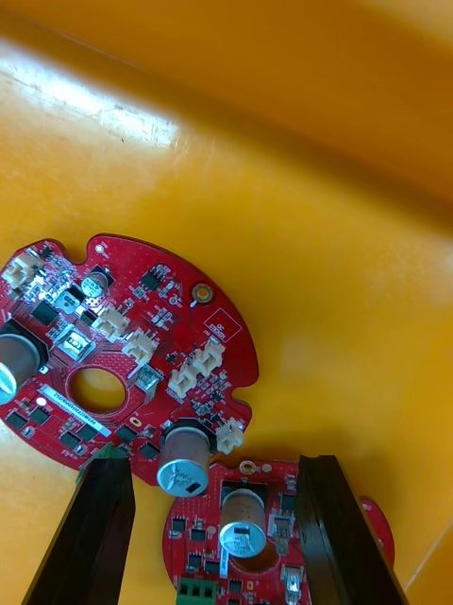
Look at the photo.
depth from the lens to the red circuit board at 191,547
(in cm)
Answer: 14.7
